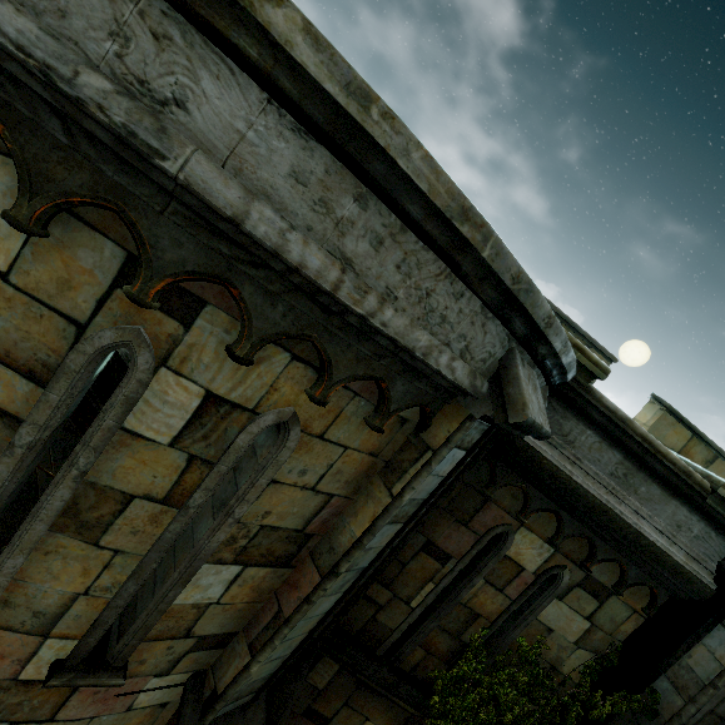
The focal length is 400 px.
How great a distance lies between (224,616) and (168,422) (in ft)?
7.07

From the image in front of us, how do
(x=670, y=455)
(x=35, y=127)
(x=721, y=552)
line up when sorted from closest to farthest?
(x=35, y=127) → (x=670, y=455) → (x=721, y=552)

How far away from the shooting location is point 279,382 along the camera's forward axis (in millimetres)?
2566

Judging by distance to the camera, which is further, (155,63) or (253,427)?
(253,427)

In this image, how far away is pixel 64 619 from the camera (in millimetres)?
2829

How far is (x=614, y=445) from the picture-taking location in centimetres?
471

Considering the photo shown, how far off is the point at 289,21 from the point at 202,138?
58 cm

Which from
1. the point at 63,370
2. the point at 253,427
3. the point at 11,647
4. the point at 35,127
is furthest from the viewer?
the point at 11,647

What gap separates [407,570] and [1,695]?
153 inches

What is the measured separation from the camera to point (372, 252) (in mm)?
2137

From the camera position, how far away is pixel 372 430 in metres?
2.97

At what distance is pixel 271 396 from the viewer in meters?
2.59

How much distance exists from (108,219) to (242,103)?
0.90 m

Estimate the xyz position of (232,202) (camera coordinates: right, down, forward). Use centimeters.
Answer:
(-59, -73, 184)

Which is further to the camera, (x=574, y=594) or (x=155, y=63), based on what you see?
(x=574, y=594)

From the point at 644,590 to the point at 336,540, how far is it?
456 cm

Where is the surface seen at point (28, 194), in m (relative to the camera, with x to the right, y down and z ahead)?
(-1.52, -0.76, 1.88)

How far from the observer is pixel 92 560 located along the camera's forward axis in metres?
2.69

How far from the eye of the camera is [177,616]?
10.6 feet

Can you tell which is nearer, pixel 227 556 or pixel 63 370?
pixel 63 370

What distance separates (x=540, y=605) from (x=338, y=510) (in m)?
3.65

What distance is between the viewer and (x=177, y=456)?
256 cm

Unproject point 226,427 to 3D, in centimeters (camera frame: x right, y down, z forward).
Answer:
(-87, 41, 258)
